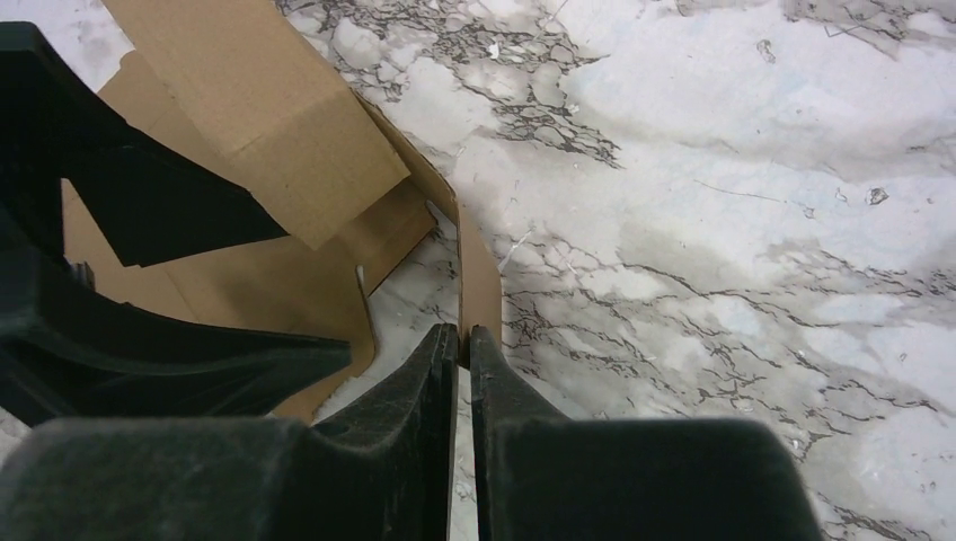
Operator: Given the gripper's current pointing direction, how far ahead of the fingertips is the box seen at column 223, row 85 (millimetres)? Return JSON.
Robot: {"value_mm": 68}
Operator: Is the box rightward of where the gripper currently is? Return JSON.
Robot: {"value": false}
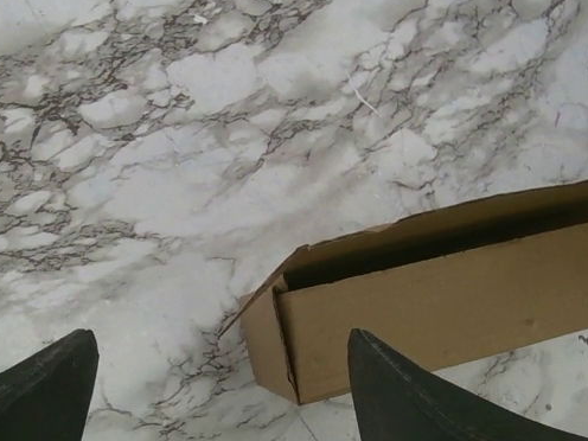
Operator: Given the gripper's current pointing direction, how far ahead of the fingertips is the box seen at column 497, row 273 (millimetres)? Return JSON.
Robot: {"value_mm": 67}
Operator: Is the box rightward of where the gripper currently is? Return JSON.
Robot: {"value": true}
